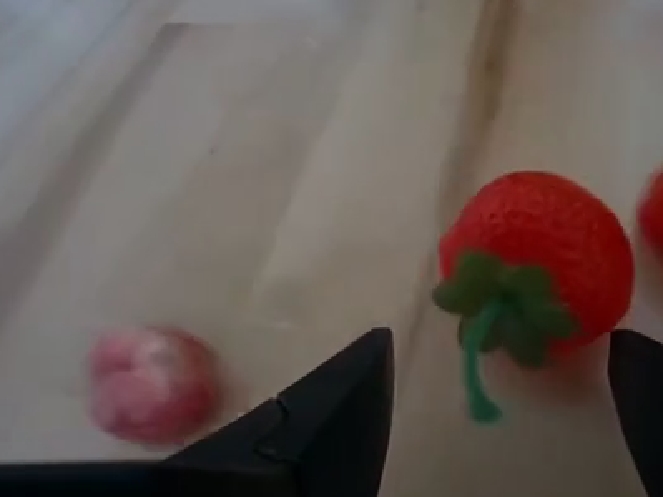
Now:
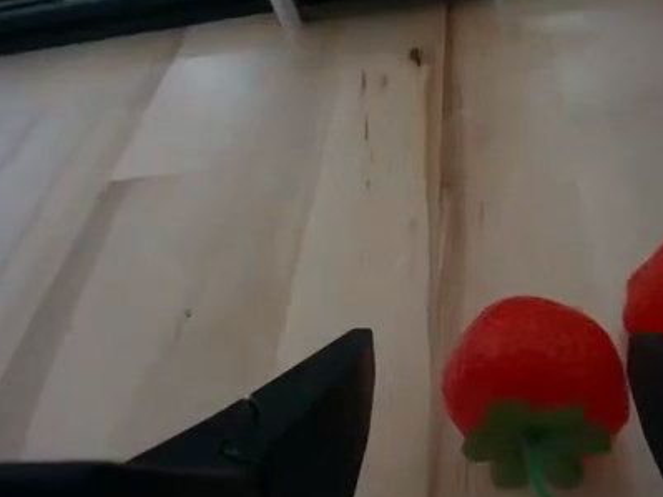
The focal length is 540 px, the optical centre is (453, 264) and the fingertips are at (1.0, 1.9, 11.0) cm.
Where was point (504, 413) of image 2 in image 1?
[483, 266]
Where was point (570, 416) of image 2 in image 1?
[546, 286]
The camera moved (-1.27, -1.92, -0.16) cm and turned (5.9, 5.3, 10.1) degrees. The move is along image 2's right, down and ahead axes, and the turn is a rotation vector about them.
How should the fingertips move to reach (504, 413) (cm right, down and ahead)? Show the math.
Same point in image 1: (483, 266)
Lens distortion: small
Corrected for the turn = (483, 266) rotated by (-5.9, -5.3, -10.1) degrees = (438, 321)
Disparity in y = 321 - 413 = -92 px
Pixels from centre = 321 - 264 = 57 px
Depth = (focal length × move down - pixels from centre × move ahead) / disparity = (540 × (-1.92) - 57 × (-0.16)) / (-92) = (-1036.8 - (-9.12)) / (-92) = -1027.68 / (-92) = 11.2 cm
Right of the camera = (x - centre x) × depth / focal length = (504 - 453) × 11.2 / 540 = 1.1 cm
Down from the camera = (y - centre y) × depth / focal length = (413 - 264) × 11.2 / 540 = 3.1 cm
From the fingertips = (right, down, depth) - fingertips = (1.1, 3.1, 11.2) - (1.0, 1.9, 11.0) = (0.1, 1.2, 0.2) cm
Is that point where the fingertips would close? maybe
